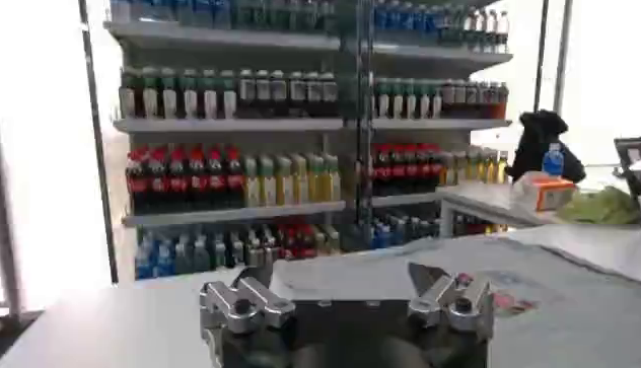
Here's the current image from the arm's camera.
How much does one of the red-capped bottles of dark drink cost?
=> I can't tell the price from this photo
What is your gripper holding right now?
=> Nothing; it looks empty
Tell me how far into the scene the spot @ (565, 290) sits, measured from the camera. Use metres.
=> 0.55
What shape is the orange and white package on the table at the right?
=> Box-shaped, roughly rectangular
